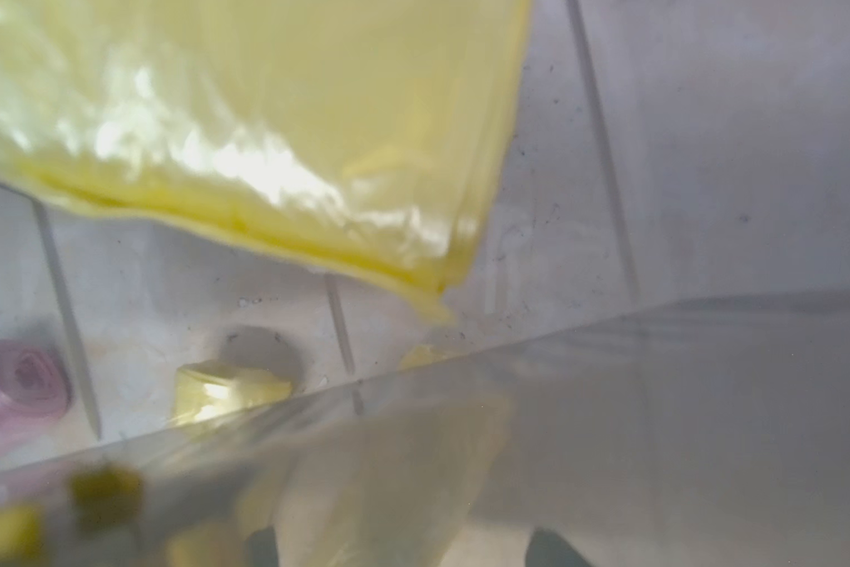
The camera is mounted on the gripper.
To line the gripper up with the pink roll located at x=0, y=398, it needs to move 153 millimeters to the left.
In the gripper's forward direction, the gap from the tips to the pink roll located at x=0, y=398 measures 49 millimeters.
